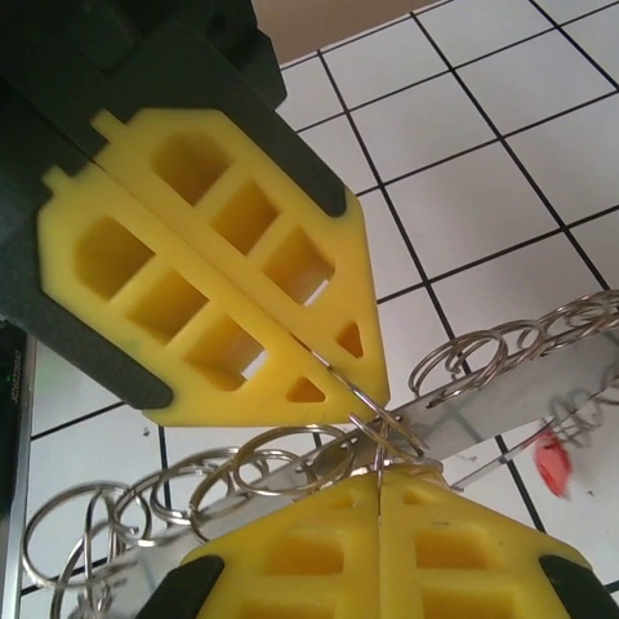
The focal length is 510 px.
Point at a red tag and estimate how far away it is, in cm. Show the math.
Location: (553, 464)
Edge pixels: (540, 471), (567, 457)
Size in the image = √((567 − 540)² + (471 − 457)²) = 30 px
Physical size ≈ 1.7 cm
Distance = focal length × physical size ÷ size in the image = 510 × 1.7 ÷ 30 = 28.9 cm
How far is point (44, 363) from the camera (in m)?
0.387
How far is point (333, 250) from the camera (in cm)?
8.5
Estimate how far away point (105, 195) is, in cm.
7.7
